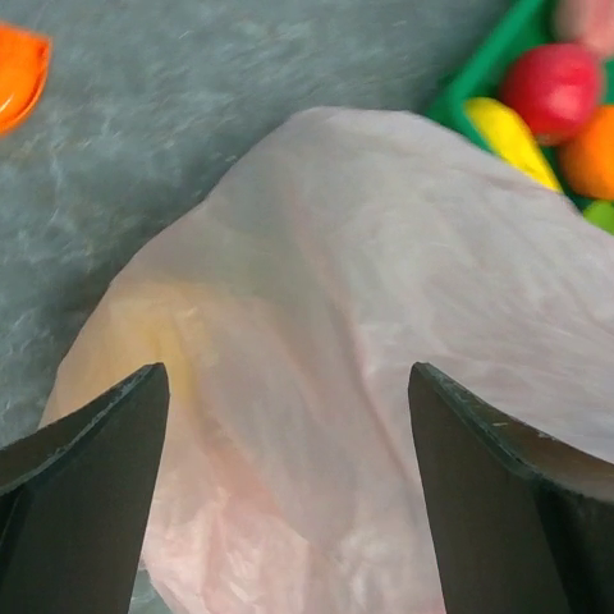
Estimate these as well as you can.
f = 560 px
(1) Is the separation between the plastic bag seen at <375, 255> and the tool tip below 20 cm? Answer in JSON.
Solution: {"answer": true}
